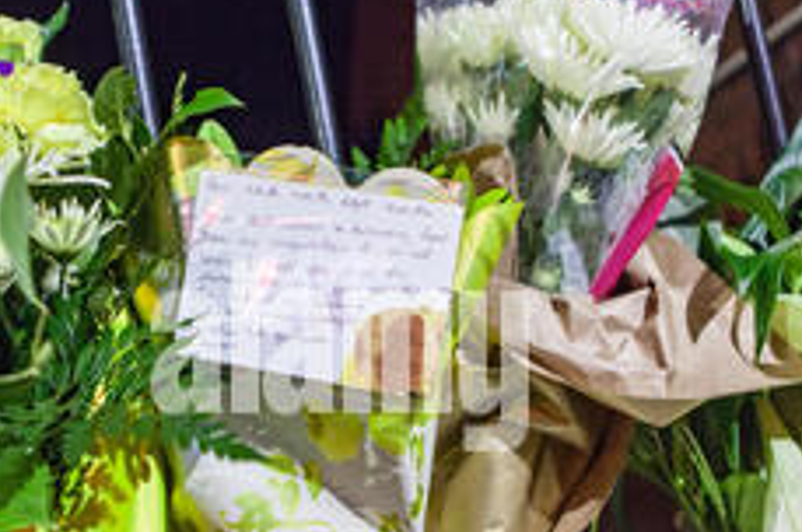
Straight-line distance, the bouquet wrapped in brown paper at <544, 502> to the handwritten note card at <316, 278>? Report lengths in cm. Tell me briefly. Roughly 17.8 centimetres in a straight line.
Judging from the image, how far is the surface at <758, 362> from the surface at <271, 341>? Report lengths in cm. Tell me briefly. It comes to 25.3 centimetres.
Say how far the surface at <362, 446> is from the surface at <323, 435>. Report lengths in cm. Tell me briefly. Best guess: 1.9 centimetres.
Looking at this photo, what's the depth of the handwritten note card? Report lengths in cm. Tell me briefly. It's roughly 80.8 centimetres from the lens.
